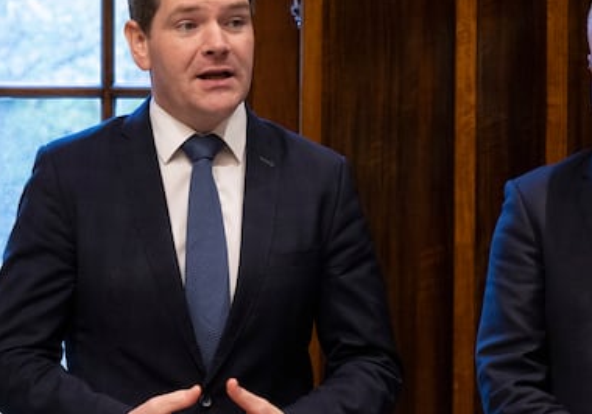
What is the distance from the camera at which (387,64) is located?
3028 millimetres

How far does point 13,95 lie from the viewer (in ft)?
10.5

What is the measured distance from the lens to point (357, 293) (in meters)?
2.33

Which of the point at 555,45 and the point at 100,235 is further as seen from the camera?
the point at 555,45

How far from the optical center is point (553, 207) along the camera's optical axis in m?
2.40

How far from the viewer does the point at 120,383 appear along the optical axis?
2.24 meters

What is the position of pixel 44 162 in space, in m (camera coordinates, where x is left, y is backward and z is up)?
(0.42, -2.33, 0.07)

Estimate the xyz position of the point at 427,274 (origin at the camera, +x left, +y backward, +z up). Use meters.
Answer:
(-0.28, -3.04, -0.15)

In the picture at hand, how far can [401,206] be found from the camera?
3039 mm

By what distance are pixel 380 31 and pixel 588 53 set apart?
44 centimetres

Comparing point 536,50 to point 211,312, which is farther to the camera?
point 536,50

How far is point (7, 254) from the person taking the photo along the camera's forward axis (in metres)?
2.31

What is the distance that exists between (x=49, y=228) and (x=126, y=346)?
232mm

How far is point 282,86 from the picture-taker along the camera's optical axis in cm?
317

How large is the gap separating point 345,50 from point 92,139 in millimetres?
824

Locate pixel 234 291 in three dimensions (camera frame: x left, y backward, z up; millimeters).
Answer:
(98, -2252, -135)

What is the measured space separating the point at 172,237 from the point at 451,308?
3.14ft

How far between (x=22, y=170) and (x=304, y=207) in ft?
3.70

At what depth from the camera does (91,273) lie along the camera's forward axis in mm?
2263

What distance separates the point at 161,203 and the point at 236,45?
29 centimetres
